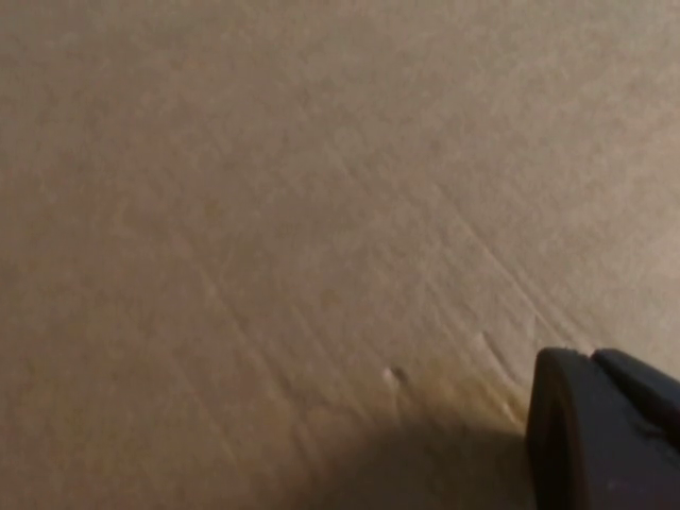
**Where along the depth axis is the spot at pixel 80,22, counting from the camera? (in cm)**
18.9 centimetres

**Say the depth of the spot at pixel 204,269. (in cm)**
15.2 centimetres

**Say the depth of the spot at pixel 404,237. (in cm)**
16.4 centimetres

